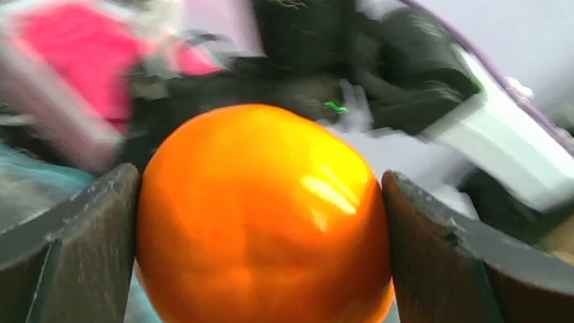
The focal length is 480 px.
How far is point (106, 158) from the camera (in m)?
0.540
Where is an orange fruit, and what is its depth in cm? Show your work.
Pixel: (264, 260)
Opposite edges: (137, 250), (387, 231)
Apparent size = sqrt((387 - 137)^2 + (250 - 231)^2) = 251 px
Actual size ≈ 7.1 cm
Depth = focal length * actual size / apparent size = 480 * 7.1 / 251 = 13.6 cm
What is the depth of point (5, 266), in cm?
7.2
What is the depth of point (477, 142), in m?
0.358
